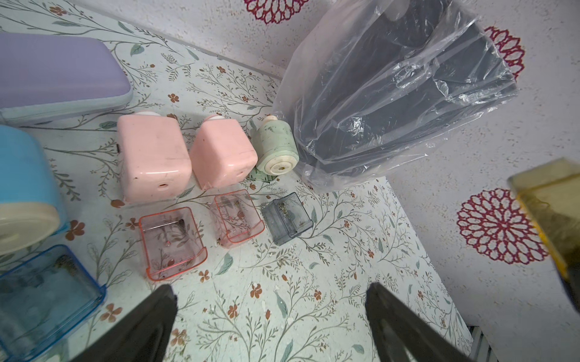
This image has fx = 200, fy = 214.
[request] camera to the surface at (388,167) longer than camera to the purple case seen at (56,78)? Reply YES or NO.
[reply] YES
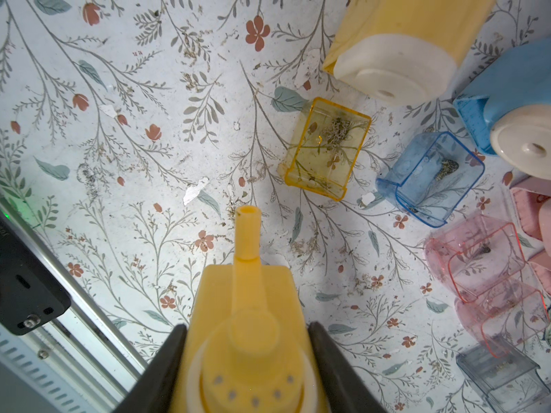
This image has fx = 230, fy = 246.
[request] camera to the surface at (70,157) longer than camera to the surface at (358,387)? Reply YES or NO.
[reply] YES
